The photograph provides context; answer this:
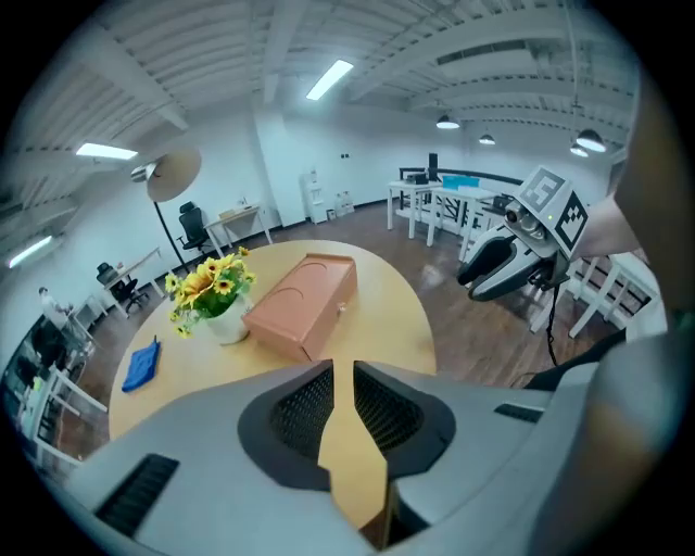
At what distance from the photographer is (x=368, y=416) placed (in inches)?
3.39

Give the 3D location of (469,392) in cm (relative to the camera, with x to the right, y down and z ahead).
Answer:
(5.6, 5.4, 5.6)

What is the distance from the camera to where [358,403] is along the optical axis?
0.098 metres

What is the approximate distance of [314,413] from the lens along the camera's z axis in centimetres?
8.2

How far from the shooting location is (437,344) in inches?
37.27

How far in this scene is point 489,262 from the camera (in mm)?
206

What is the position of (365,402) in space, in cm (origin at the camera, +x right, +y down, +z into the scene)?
(1.1, 8.2, 9.1)

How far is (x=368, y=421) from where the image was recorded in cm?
8.6

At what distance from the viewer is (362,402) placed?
0.310ft

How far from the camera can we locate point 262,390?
6.7cm

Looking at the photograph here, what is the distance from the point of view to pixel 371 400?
83 mm

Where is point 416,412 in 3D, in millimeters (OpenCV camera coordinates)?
(28, 56, 53)
